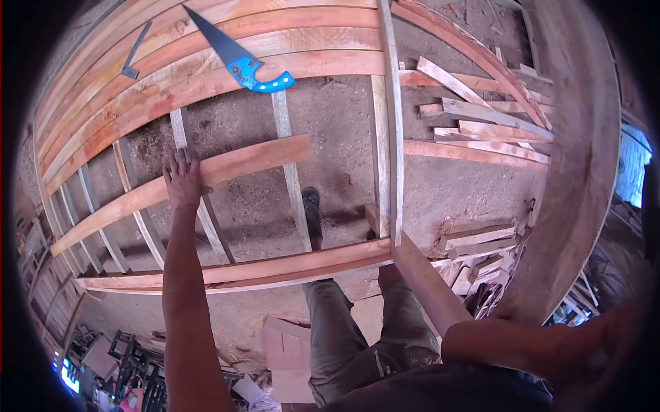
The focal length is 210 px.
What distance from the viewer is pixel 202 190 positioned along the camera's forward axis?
490 millimetres

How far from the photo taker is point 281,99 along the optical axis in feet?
1.566

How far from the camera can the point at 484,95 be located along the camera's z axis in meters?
0.828

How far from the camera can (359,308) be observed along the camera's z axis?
123.2 centimetres

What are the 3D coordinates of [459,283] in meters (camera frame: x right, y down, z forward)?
(0.979, 0.578, 1.403)

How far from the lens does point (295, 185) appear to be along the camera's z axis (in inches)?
23.48

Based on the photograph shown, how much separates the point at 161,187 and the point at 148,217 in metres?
0.234

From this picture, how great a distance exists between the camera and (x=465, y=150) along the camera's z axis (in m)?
0.979

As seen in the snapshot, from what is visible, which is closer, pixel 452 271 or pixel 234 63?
pixel 234 63

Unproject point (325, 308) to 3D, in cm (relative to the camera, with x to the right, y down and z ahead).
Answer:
(-3.2, 28.6, 57.4)

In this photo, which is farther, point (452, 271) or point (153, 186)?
point (452, 271)

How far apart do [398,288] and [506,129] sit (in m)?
1.162

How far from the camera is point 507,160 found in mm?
1082

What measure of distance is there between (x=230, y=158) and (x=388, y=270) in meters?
0.717

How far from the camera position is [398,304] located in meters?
0.657

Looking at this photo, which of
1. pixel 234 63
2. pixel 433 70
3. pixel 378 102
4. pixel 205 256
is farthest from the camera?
pixel 205 256

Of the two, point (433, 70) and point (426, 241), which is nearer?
point (433, 70)

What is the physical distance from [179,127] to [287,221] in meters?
0.673

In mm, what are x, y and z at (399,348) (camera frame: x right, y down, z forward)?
(182, 397, 496)

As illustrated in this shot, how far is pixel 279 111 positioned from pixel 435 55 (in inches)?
32.67

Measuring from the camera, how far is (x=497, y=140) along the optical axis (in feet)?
3.183

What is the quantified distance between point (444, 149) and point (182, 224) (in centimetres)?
112.4

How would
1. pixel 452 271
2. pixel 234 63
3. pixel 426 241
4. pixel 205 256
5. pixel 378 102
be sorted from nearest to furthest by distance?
pixel 234 63, pixel 378 102, pixel 205 256, pixel 426 241, pixel 452 271
